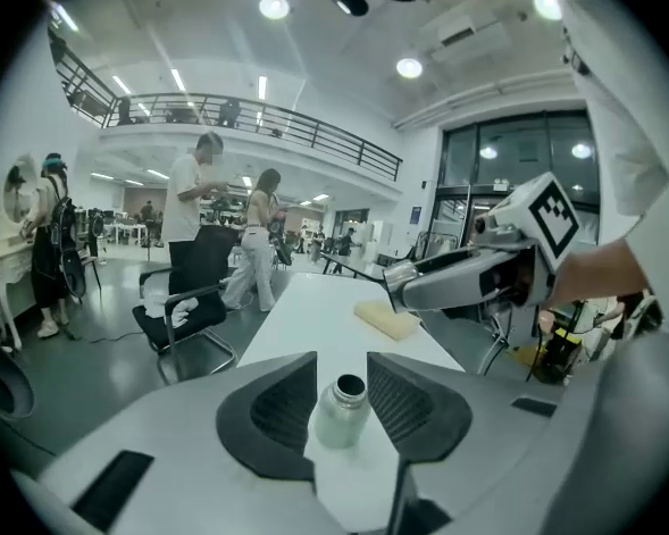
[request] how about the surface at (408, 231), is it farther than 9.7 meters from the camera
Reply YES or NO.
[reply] NO
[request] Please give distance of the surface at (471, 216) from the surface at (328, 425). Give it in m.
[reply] 4.27 meters
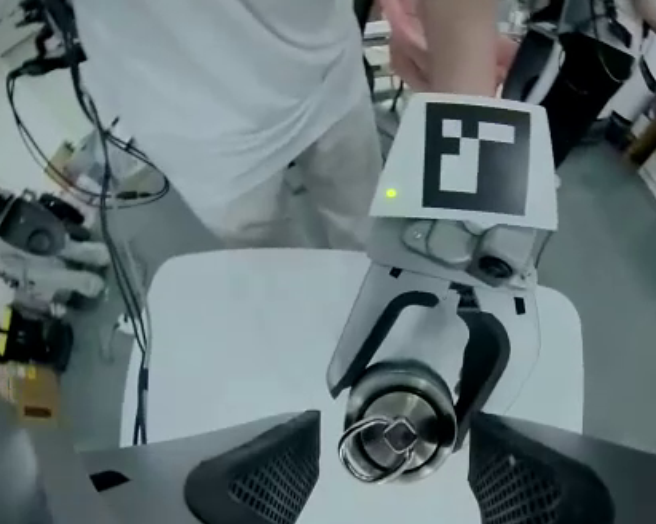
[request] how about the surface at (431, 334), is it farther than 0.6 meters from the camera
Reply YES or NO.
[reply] NO
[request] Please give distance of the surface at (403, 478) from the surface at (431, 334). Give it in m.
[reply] 0.17 meters
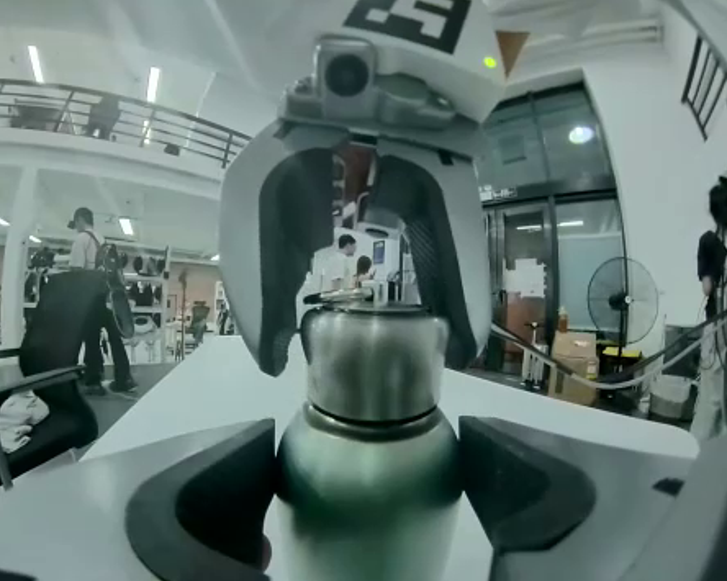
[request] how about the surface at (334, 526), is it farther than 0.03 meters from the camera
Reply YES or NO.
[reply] YES
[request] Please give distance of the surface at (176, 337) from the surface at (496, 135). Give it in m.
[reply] 6.11 meters
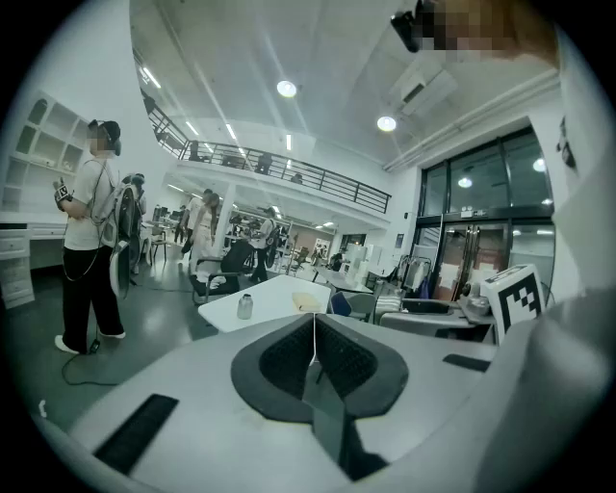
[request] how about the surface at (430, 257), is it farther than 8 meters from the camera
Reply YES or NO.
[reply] NO
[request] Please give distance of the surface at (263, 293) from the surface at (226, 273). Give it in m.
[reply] 0.67 meters
